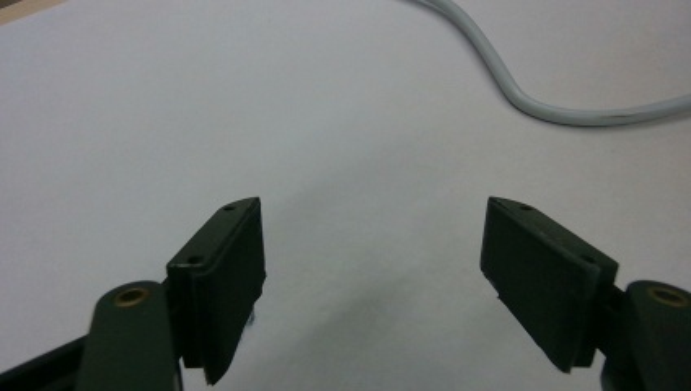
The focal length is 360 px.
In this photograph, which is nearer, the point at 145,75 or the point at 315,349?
the point at 315,349

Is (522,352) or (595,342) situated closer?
(595,342)

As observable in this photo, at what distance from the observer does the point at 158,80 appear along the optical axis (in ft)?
0.755

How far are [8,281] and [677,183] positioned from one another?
304 mm

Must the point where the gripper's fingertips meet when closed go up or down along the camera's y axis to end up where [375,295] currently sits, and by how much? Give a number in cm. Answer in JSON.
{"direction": "down", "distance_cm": 3.3}

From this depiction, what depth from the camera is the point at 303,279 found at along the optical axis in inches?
5.85

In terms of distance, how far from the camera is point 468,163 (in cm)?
16.8

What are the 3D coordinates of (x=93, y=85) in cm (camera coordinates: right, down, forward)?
(-16.9, -7.4, 23.6)

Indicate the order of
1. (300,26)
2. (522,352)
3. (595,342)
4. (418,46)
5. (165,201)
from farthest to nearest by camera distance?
(300,26)
(418,46)
(165,201)
(522,352)
(595,342)

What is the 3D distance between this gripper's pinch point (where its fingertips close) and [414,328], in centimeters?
5.0

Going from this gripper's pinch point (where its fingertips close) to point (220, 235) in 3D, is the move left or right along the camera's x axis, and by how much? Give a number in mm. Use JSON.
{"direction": "left", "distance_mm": 37}

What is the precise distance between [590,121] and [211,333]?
191mm

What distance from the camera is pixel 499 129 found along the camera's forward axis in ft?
0.581

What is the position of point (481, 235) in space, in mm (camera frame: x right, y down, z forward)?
(57, 17, 148)

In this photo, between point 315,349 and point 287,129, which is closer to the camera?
point 315,349

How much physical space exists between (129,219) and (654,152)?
0.252m

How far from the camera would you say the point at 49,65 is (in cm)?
25.4

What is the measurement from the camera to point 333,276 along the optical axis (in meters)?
0.148

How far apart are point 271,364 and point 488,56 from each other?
0.195 m

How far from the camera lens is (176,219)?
0.565ft

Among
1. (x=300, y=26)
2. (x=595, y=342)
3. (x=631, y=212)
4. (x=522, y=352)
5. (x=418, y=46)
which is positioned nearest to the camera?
(x=595, y=342)

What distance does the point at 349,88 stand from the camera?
0.205m

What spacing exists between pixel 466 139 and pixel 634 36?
126mm

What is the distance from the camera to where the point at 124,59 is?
24.8cm

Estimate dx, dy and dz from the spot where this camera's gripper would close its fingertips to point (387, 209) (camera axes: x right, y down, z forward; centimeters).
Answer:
(0.9, -0.1, 4.8)

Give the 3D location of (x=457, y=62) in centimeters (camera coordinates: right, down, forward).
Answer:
(6.5, -7.8, 20.6)
